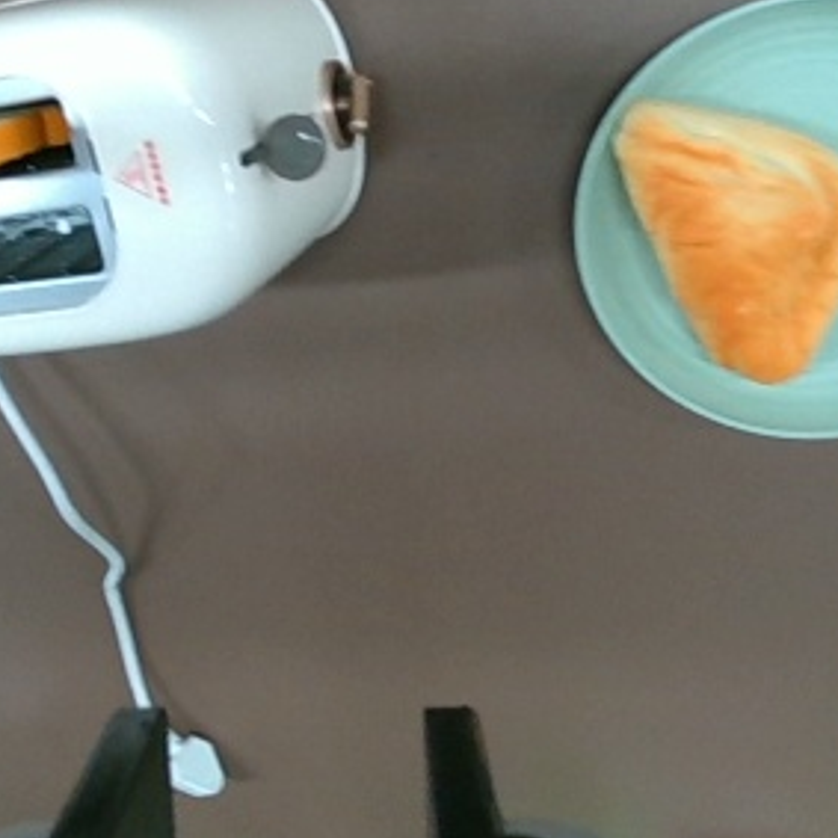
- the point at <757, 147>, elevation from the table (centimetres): 3.0
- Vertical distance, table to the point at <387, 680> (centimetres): 0.0
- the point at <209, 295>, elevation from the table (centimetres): 14.8
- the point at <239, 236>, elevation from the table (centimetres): 15.1
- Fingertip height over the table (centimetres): 40.7
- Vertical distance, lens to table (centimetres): 52.3
